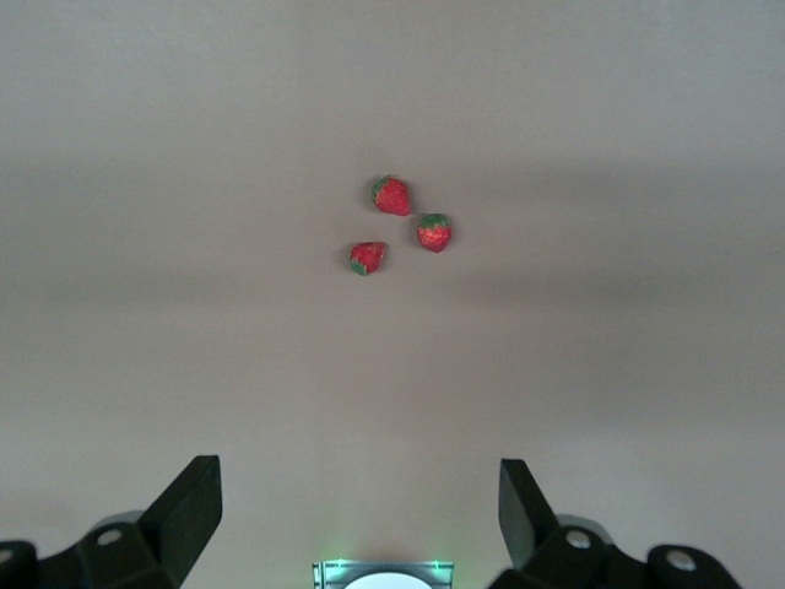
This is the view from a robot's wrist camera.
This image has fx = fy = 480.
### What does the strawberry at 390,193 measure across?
32 mm, roughly.

